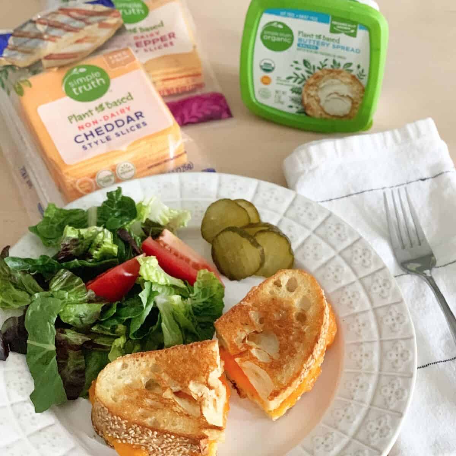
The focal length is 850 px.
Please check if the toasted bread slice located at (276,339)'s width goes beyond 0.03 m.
yes

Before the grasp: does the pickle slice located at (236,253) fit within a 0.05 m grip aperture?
yes

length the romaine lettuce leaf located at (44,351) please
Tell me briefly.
The actual length of the romaine lettuce leaf located at (44,351) is close to 0.070 m.

